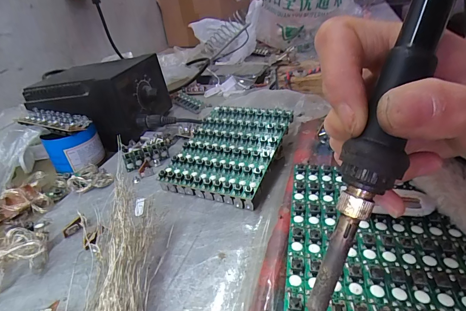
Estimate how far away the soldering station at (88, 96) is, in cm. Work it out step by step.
Edge pixels: (25, 107), (159, 63)
True span ≈ 18.6 cm
Span in pixels = √((159 − 25)² + (107 − 63)²) = 141 px
Focal length ≈ 300 px
Depth = focal length × true span ÷ span in pixels = 300 × 18.6 ÷ 141 = 39.6 cm
